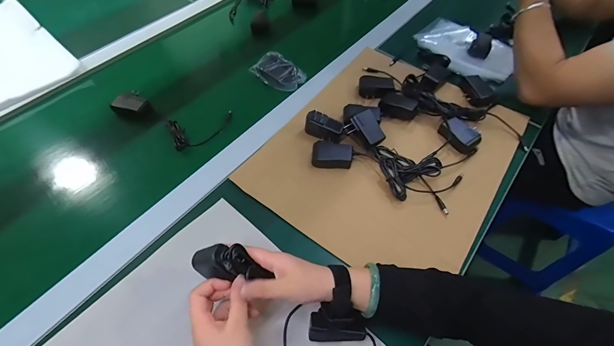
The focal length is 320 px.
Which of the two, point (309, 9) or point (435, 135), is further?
point (309, 9)

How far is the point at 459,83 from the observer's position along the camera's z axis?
69.8cm

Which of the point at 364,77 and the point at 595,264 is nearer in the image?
the point at 364,77

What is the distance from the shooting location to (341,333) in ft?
1.332

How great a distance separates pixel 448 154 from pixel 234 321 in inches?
18.69

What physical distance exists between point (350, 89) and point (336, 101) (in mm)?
42

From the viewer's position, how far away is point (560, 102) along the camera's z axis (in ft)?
2.262

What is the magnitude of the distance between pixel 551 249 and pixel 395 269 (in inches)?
42.15

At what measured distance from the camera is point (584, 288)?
111.4 cm

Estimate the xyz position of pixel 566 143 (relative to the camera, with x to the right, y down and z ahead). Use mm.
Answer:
(621, -70, 765)

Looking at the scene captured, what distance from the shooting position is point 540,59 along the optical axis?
27.05 inches

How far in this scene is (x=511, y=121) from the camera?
2.069 ft

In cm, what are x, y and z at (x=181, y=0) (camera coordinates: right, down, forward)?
(-37.9, -52.1, 96.5)

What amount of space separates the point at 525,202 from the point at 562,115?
0.241 meters

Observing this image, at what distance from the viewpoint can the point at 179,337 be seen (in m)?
0.424

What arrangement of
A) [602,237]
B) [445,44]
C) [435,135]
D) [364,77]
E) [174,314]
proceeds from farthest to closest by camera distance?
[602,237], [445,44], [364,77], [435,135], [174,314]

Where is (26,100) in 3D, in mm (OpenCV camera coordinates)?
(-584, -150, 666)

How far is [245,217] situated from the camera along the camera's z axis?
20.72 inches

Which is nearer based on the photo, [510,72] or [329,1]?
[510,72]

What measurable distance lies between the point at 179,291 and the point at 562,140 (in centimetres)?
88.9

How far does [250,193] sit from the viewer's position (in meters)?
0.558

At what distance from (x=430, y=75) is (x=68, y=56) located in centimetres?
80.8

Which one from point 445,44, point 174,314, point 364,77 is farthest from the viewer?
point 445,44
